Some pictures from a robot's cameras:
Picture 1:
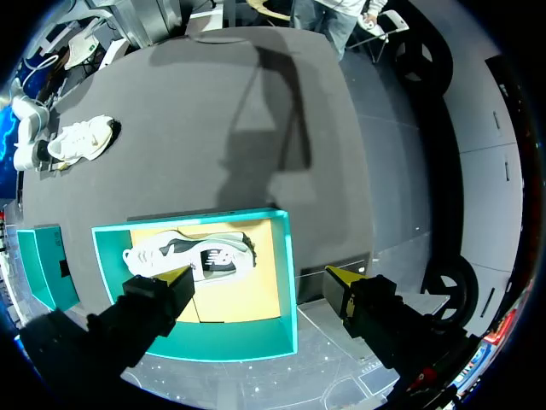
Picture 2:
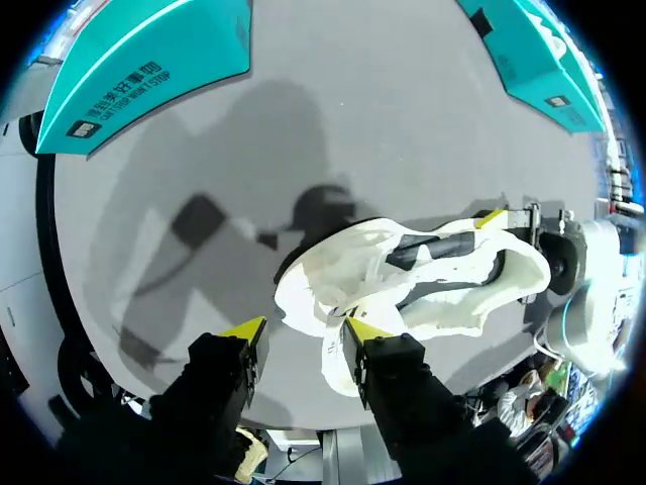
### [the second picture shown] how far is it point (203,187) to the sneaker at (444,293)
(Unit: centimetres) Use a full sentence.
As the crow flies, point (203,187) to the sneaker at (444,293) is 30.1 cm.

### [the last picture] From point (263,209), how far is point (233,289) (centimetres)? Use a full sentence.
The straight-line distance between point (263,209) and point (233,289) is 10.6 cm.

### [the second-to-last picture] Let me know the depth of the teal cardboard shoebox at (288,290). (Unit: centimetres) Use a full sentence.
The camera sees the teal cardboard shoebox at (288,290) at a depth of 28.7 cm.

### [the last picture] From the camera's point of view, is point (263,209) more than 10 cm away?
yes

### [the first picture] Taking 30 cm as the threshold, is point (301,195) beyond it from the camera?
yes

